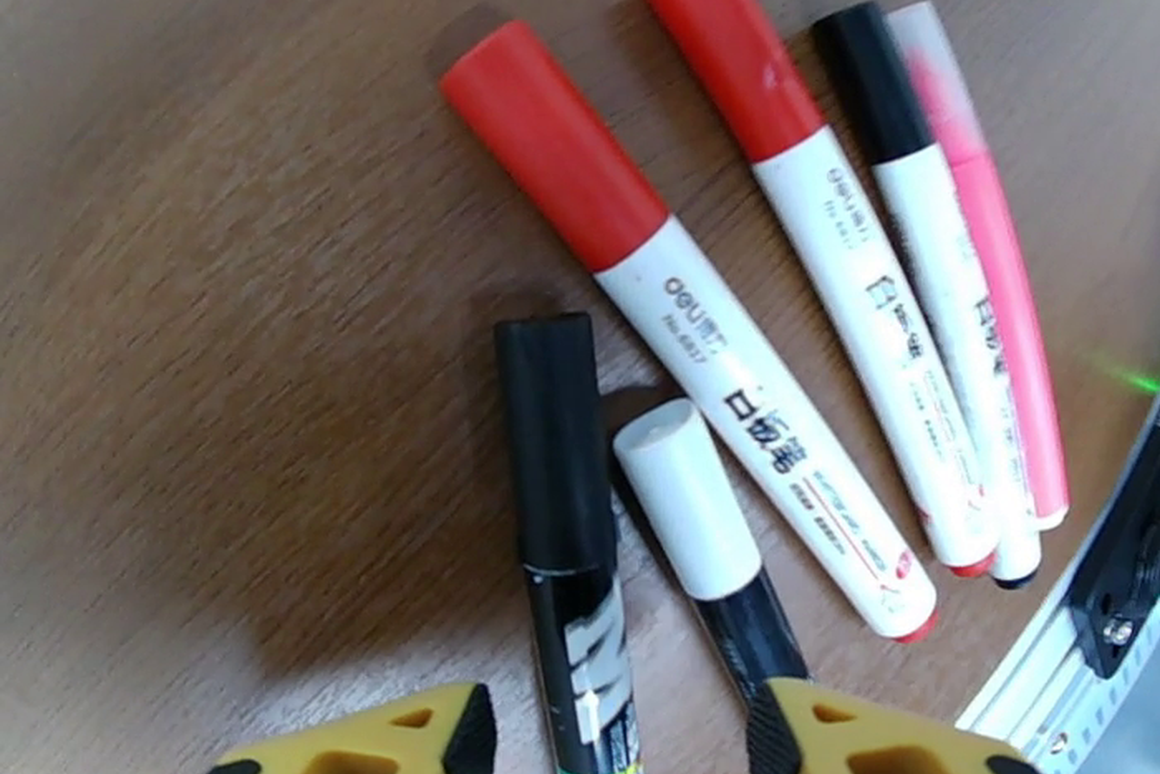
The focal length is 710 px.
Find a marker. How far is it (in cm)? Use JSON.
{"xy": [507, 88], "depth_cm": 9.1}
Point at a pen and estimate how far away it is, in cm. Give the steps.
Position in the image: (665, 448)
Edges: (674, 570), (750, 533)
Apparent size = sqrt((750 - 674)**2 + (570 - 533)**2) = 85 px
Actual size ~ 1.4 cm
Distance from the camera = focal length * actual size / apparent size = 710 * 1.4 / 85 = 11.7 cm
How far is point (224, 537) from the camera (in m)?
0.09
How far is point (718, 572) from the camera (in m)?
0.11
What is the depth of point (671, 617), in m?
0.12
